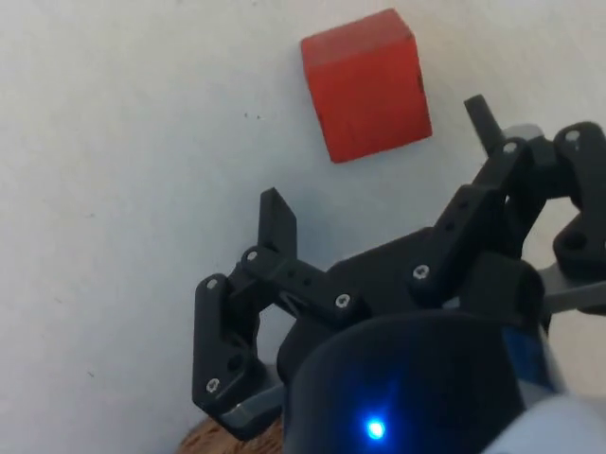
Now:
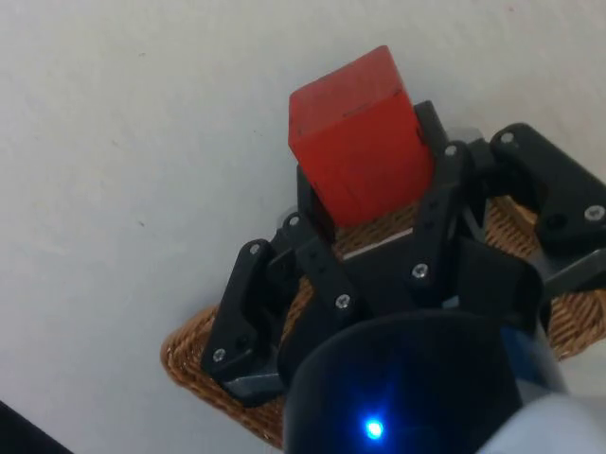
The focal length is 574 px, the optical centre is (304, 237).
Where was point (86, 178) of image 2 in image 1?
[25, 336]
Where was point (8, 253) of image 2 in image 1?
out of view
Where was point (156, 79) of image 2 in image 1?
[107, 240]
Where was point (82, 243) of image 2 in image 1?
[22, 398]
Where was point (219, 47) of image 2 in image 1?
[178, 207]
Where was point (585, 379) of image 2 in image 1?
out of view
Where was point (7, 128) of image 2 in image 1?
out of view
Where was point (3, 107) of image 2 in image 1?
out of view
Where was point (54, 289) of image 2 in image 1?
out of view
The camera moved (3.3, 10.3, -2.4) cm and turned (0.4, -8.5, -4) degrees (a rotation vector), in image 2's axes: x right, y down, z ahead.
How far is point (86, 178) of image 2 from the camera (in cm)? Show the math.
Same point in image 1: (25, 336)
Lens distortion: small
Without the rotation = (25, 336) rotated by (-0.4, 8.5, 4) degrees = (118, 319)
Shift in y = 319 - 178 = 141 px
Pixels from centre = 319 - 237 = 82 px
Depth = (focal length * move down - pixels from centre * move ahead) / shift = (574 * 10.3 - 82 * (-2.4)) / 141 = (5912.2 - (-196.8)) / 141 = 6109 / 141 = 43.3 cm
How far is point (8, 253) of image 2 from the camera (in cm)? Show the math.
Same point in image 1: out of view, so can't triangulate
Depth ≈ 49.1 cm
